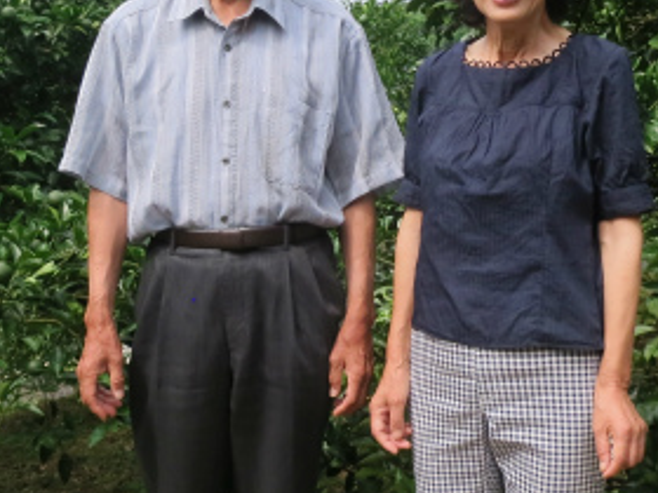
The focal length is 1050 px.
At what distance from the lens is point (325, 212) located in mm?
2258

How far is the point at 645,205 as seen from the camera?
191 centimetres

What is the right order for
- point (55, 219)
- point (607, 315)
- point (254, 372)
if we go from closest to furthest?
point (607, 315)
point (254, 372)
point (55, 219)

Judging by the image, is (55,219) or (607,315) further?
(55,219)

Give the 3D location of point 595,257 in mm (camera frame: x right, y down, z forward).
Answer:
(502, 19, 1957)

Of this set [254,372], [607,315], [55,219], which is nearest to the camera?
[607,315]

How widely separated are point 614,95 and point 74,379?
1822 mm

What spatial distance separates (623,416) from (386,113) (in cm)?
84

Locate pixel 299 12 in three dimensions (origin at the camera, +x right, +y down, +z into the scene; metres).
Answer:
(-0.06, -0.52, 2.32)

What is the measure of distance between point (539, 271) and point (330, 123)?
60 centimetres

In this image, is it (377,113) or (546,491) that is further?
(377,113)

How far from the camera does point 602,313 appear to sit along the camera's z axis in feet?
6.38

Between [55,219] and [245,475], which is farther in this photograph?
[55,219]

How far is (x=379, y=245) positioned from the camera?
3.47m

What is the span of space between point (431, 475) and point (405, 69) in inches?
107

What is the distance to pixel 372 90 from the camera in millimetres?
2330

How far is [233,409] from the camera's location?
2276mm

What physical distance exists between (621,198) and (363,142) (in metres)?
0.63

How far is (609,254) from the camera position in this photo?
194cm

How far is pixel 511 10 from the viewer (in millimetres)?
1921

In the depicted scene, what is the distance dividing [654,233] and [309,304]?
88cm

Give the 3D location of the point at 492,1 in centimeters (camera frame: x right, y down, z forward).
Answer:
(31, -46, 194)

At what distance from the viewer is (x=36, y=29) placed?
3.90 m
